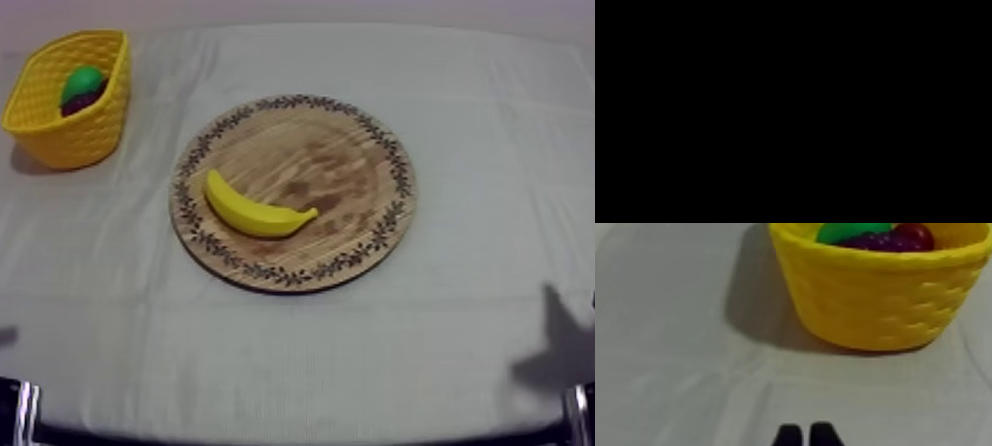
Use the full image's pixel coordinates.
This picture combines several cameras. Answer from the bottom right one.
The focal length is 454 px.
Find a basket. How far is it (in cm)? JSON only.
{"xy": [881, 274], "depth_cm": 31.9}
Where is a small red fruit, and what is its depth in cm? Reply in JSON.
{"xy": [915, 236], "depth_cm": 44.8}
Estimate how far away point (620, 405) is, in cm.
36.5
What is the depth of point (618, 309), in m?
0.47
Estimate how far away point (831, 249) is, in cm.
31.5
